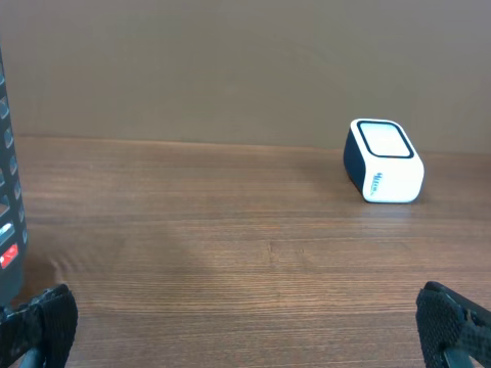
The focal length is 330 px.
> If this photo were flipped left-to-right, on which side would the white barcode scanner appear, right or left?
Left
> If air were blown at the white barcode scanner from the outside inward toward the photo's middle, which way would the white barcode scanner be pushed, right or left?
Left
